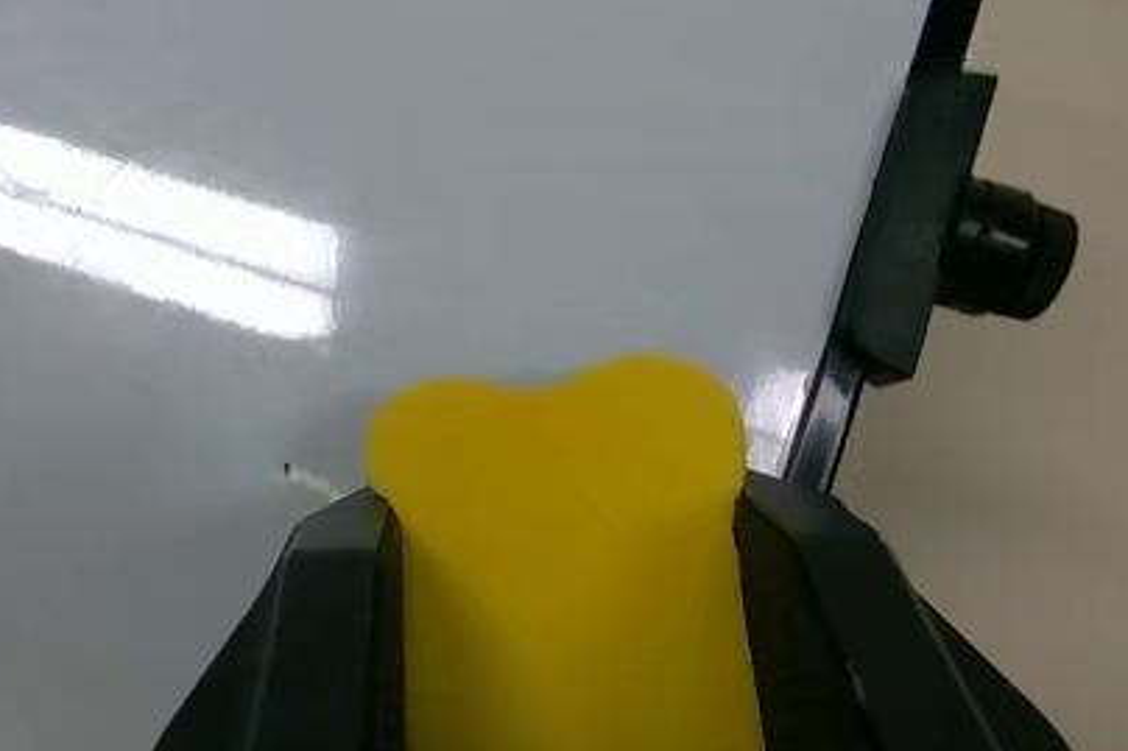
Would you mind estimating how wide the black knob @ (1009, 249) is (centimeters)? 1.4
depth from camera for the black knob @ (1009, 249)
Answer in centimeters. 12.0
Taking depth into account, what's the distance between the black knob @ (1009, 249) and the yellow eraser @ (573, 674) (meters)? 0.072
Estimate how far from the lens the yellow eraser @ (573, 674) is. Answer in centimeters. 8.9
